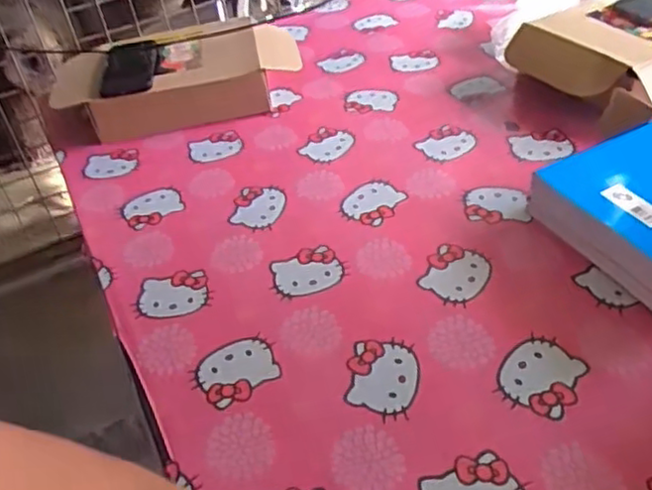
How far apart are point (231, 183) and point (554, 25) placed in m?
0.541

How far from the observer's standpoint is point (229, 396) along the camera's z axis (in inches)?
26.19

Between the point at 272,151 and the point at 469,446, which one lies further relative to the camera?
the point at 272,151

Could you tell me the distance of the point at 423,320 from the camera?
0.714 metres

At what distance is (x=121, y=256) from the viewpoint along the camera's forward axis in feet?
2.785

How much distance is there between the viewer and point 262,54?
3.672 feet

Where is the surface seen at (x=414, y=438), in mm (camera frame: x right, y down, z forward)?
(78, 171, 609)

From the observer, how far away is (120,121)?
1.064m

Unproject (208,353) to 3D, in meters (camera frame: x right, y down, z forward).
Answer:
(-0.120, 0.111, 0.705)

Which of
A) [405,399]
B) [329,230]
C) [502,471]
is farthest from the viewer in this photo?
[329,230]

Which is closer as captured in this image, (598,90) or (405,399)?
(405,399)

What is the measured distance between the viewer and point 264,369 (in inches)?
27.07

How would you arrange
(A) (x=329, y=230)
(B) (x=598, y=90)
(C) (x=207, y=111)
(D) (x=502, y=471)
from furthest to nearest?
(C) (x=207, y=111)
(B) (x=598, y=90)
(A) (x=329, y=230)
(D) (x=502, y=471)

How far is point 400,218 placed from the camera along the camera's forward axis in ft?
2.768

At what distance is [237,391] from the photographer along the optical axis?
0.666 m

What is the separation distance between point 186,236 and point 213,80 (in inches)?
11.87

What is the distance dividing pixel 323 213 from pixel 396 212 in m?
0.093

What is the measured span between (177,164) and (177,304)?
30.5 cm

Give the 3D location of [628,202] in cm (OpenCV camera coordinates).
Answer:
(31.6, -4.4, 72.1)

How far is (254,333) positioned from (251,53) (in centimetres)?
55.7

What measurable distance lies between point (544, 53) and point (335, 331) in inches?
22.59

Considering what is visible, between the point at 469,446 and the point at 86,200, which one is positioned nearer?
the point at 469,446

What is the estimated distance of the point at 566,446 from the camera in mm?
585
